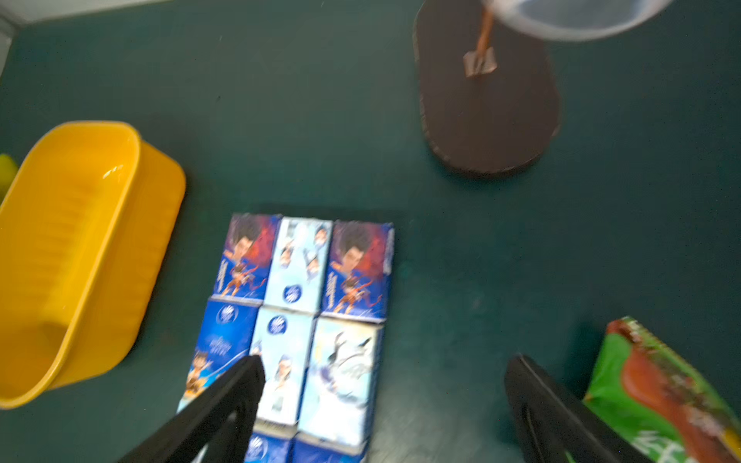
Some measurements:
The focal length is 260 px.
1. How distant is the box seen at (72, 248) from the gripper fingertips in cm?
42.3 centimeters
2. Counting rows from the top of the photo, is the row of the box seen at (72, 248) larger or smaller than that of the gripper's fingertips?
Smaller
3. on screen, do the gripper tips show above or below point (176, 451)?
Above
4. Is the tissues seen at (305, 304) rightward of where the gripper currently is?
No
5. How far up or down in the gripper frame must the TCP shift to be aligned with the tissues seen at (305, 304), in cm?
6.8 centimeters down
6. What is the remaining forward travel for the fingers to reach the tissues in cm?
11.2 centimeters
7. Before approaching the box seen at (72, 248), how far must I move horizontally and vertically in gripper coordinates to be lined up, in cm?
36.5 centimeters left; 7.1 centimeters down
